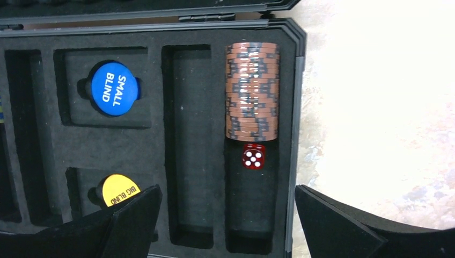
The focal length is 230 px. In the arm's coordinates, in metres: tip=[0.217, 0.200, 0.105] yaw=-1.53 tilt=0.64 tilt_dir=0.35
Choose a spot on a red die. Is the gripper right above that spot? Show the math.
Red die: pixel (253, 158)
Spot straight below the gripper: (243, 163)
Gap right in the image ≈ 0.010 m
Gap up in the image ≈ 0.010 m
Image right, in the arm's axes = (cos(yaw), sin(yaw)) = (cos(-1.53), sin(-1.53)) = (0.041, -0.999)
Image up, in the arm's axes = (-sin(yaw), cos(yaw)) = (0.999, 0.041)
Move = gap right × image right + gap up × image up = 0.010 × (0.041, -0.999) + 0.010 × (0.999, 0.041) = (0.010, -0.010) m
Target = tip + move = (0.217, 0.200) + (0.010, -0.010) = (0.227, 0.190) m
Distance to move = √(0.010² + (-0.010)²) = 0.014 m
Lined up (within 0.02 m)? 0.014 < 0.02, so yes
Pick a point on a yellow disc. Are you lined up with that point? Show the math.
Yellow disc: pixel (120, 188)
Spot straight below the gripper: (243, 163)
Gap right in the image ≈ -0.124 m
Gap up in the image ≈ -0.031 m
Image right, in the arm's axes = (cos(yaw), sin(yaw)) = (cos(-1.53), sin(-1.53)) = (0.041, -0.999)
Image up, in the arm's axes = (-sin(yaw), cos(yaw)) = (0.999, 0.041)
Move = gap right × image right + gap up × image up = -0.124 × (0.041, -0.999) + (-0.031) × (0.999, 0.041) = (-0.036, 0.123) m
Target = tip + move = (0.217, 0.200) + (-0.036, 0.123) = (0.181, 0.323) m
Distance to move = √((-0.036)² + 0.123²) = 0.128 m
Lined up (within 0.02 m)? 0.128 ≥ 0.02, so no
